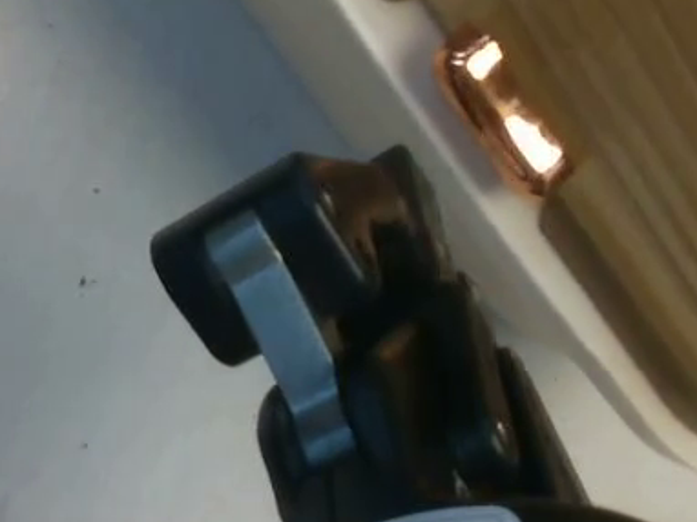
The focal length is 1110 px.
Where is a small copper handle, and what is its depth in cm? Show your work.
Pixel: (499, 112)
Edges: (452, 35), (551, 184)
Size in pixels = √((551 - 452)² + (184 - 35)²) = 179 px
True size ≈ 4.1 cm
Depth = focal length × true size / size in pixels = 1110 × 4.1 / 179 = 25.4 cm
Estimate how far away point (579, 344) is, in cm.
28.8
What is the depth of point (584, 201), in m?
0.262
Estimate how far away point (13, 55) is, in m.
0.347
